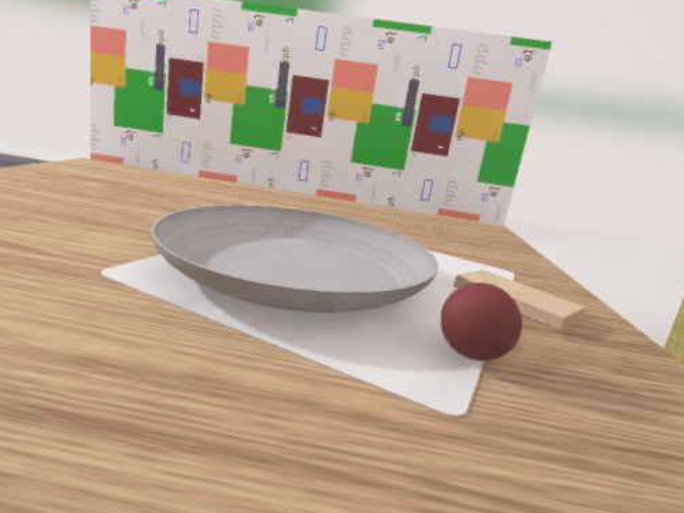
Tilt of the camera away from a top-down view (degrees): 73°
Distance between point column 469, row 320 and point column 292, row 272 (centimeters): 17 cm
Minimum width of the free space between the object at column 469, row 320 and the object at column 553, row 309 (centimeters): 9 cm
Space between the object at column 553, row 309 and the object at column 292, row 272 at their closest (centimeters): 4 cm
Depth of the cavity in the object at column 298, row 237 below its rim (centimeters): 3 cm
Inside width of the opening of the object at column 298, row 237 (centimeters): 26 cm
